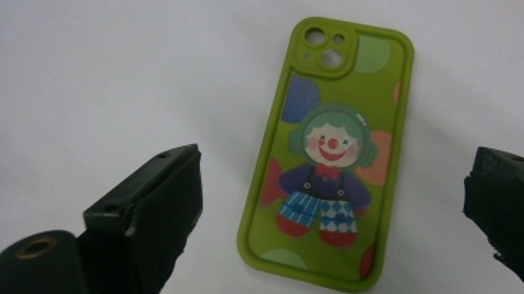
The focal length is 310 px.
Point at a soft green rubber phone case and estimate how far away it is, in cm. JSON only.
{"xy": [314, 226], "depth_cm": 16.0}
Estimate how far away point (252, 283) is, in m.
0.164
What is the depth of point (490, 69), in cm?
19.1
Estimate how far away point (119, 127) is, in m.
0.191
